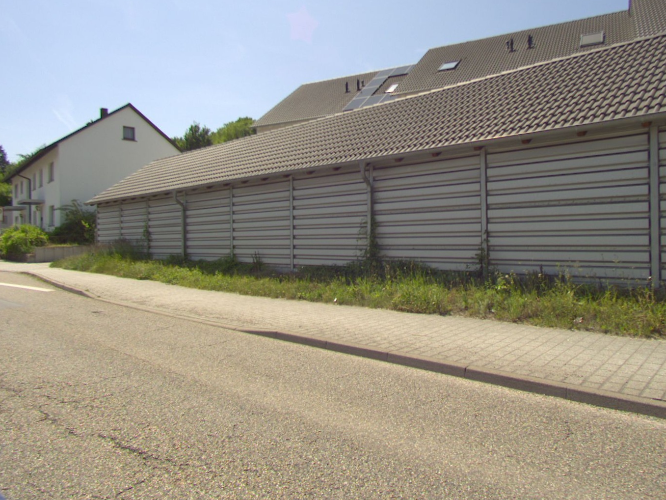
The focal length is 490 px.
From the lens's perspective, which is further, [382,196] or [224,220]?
[224,220]

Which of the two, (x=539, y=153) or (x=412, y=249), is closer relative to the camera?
(x=539, y=153)

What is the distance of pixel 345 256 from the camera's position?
11.4 metres

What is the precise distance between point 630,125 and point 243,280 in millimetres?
9423

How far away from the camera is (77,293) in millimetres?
12977

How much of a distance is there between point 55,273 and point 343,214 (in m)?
14.2

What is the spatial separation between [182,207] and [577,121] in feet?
41.7

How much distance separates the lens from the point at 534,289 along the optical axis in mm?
7819

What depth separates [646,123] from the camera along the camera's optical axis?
277 inches

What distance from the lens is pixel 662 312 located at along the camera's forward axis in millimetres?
6104

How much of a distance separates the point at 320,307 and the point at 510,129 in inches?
186

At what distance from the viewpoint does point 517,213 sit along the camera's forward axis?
852 centimetres

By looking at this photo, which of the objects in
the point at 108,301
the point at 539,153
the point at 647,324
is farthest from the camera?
the point at 108,301

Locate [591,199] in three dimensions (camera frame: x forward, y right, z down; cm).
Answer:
(769, 418, -79)

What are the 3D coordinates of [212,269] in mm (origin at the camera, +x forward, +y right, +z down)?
(14870, -3591, 556)

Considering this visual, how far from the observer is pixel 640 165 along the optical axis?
23.5 feet

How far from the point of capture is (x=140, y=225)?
62.3 ft

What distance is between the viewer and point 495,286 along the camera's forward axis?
8104 mm

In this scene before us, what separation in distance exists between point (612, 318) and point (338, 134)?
8.76 m

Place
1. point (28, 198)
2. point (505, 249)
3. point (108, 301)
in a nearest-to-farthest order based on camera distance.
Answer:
point (505, 249) → point (108, 301) → point (28, 198)

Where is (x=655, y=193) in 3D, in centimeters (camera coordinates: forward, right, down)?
(697, 477, -82)

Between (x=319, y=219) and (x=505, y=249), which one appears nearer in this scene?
(x=505, y=249)

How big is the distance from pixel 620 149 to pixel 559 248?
1766 mm
